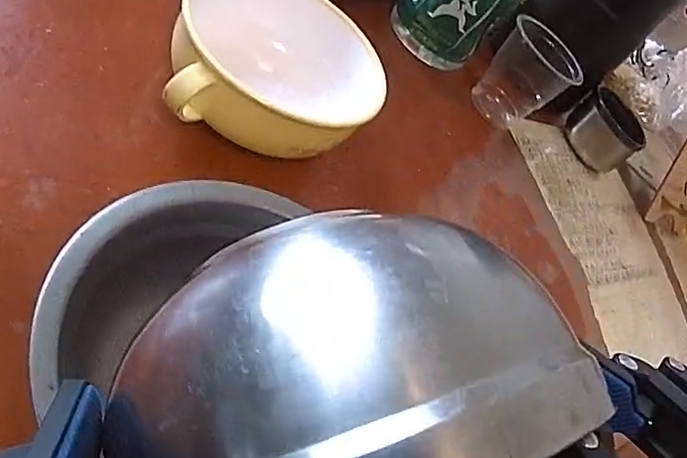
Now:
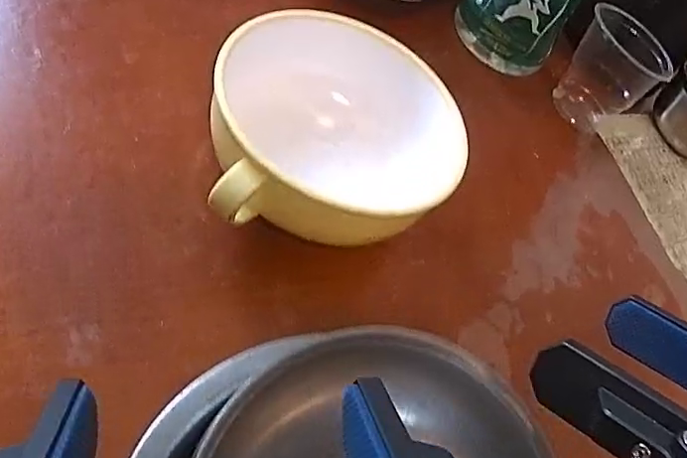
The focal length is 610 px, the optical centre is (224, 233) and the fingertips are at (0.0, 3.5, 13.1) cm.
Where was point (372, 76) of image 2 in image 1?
[313, 32]
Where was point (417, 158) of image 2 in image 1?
[342, 98]
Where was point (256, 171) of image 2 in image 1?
[207, 72]
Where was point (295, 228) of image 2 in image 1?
[231, 134]
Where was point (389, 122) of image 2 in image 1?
[322, 75]
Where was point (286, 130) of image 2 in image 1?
[234, 60]
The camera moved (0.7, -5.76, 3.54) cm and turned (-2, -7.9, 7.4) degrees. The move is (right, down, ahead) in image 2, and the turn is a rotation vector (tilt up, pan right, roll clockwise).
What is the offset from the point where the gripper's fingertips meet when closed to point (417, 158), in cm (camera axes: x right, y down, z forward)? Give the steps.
In image 1: (342, 98)
Lens distortion: small
With the camera's turn undone = (342, 98) rotated by (2, 7.9, -7.4) degrees = (413, 50)
Disparity in y = 50 - 158 = -108 px
Pixels from centre = 50 - 233 = -183 px
Depth = (focal length * move down - pixels from centre * move ahead) / disparity = (610 * (-5.76) - (-183) * 3.54) / (-108) = (-3513.6 - (-647.82)) / (-108) = -2865.78 / (-108) = 26.5 cm
Right of the camera ~ 8.7 cm
Down from the camera ~ -3.4 cm
From the fingertips = (right, down, depth) - fingertips = (8.7, -3.4, 26.5) - (0.0, 3.5, 13.1) = (8.7, -6.9, 13.4) cm
If I closed now, would that point be between the fingertips? no
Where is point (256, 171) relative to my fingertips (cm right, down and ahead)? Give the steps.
In image 1: (207, 72)
Lens distortion: small
With the camera's turn undone = (207, 72) rotated by (2, 7.9, -7.4) degrees = (269, 47)
Disparity in y = 47 - 171 = -124 px
Pixels from centre = 47 - 233 = -186 px
Depth = (focal length * move down - pixels from centre * move ahead) / disparity = (610 * (-5.76) - (-186) * 3.54) / (-124) = (-3513.6 - (-658.44)) / (-124) = -2855.16 / (-124) = 23.0 cm
Right of the camera = (x - centre x) * depth / focal length = (256 - 224) * 23.0 / 610 = 1.2 cm
Down from the camera = (y - centre y) * depth / focal length = (171 - 233) * 23.0 / 610 = -2.3 cm
From the fingertips = (right, down, depth) - fingertips = (1.2, -2.3, 23.0) - (0.0, 3.5, 13.1) = (1.2, -5.8, 9.9) cm
If I closed now, would that point be between the fingertips? no
